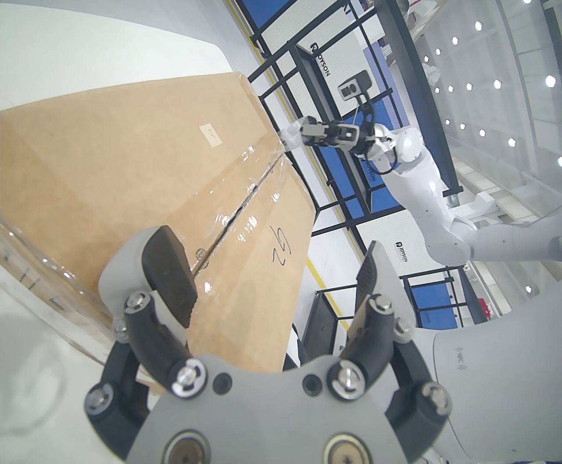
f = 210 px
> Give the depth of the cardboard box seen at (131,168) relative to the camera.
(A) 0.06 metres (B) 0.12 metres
(B) 0.12 metres
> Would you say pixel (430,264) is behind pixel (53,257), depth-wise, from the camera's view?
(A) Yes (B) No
(A) Yes
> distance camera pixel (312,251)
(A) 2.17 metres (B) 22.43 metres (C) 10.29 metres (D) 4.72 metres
(A) 2.17 metres
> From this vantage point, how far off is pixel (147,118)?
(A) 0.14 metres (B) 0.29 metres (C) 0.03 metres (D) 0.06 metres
(A) 0.14 metres
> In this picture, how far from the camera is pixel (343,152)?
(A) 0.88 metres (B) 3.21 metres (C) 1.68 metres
(A) 0.88 metres
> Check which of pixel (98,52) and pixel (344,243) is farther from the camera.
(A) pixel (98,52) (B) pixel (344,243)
(B) pixel (344,243)
